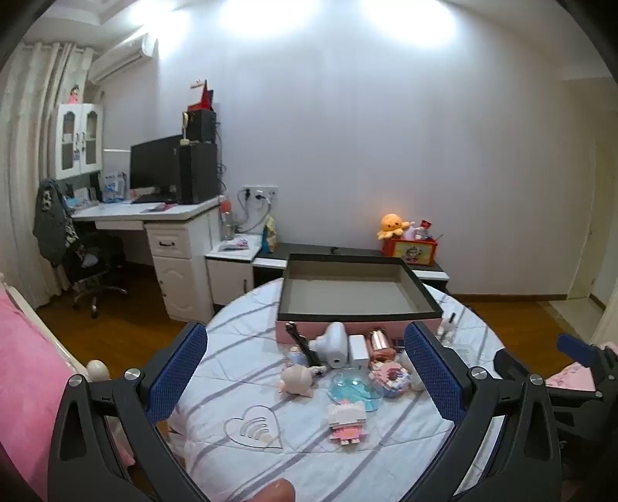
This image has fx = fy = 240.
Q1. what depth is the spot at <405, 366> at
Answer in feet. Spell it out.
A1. One foot.

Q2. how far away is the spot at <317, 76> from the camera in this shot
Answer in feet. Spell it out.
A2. Four feet.

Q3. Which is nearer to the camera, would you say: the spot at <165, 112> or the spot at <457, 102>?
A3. The spot at <457, 102>.

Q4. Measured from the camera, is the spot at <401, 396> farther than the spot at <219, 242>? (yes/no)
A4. No.

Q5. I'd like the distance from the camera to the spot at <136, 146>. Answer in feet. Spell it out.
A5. Four feet.

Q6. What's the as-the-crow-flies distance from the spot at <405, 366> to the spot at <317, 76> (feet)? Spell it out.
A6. Five feet.

